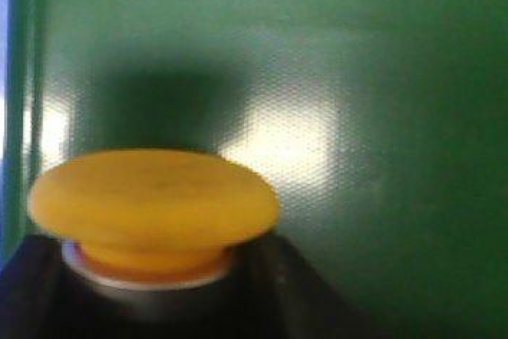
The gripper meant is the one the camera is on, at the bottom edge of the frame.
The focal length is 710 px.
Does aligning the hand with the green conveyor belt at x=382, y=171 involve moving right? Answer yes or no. yes
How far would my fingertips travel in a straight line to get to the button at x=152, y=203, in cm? Something like 2.2 cm.
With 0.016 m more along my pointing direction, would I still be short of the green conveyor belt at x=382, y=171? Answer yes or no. yes
